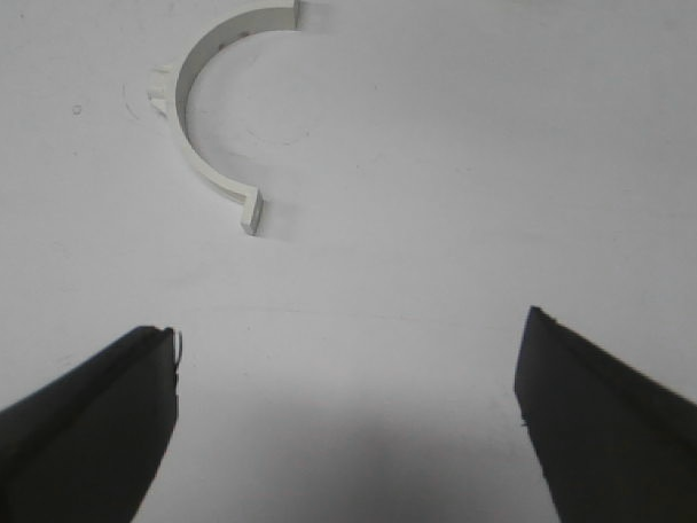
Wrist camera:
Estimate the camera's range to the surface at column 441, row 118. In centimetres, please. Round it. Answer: 32 centimetres
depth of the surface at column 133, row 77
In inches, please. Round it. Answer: 13 inches
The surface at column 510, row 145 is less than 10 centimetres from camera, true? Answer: No
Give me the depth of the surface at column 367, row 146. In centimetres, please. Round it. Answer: 32 centimetres
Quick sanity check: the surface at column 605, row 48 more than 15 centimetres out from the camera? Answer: Yes
